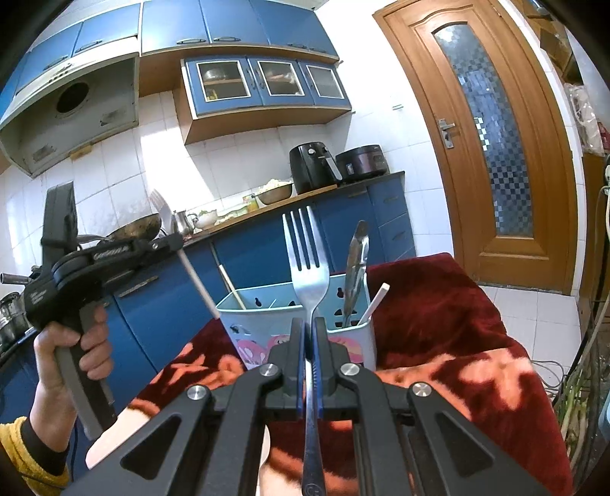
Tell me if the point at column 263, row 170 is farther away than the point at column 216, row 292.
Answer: yes
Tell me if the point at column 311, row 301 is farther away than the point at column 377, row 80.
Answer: no
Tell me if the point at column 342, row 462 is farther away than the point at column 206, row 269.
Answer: no
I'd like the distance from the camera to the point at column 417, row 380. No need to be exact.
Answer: I'd say 21 cm.
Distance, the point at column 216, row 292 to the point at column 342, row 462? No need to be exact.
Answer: The distance is about 69 cm.
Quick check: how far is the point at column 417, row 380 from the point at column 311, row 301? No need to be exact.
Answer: Around 18 cm, point to point.
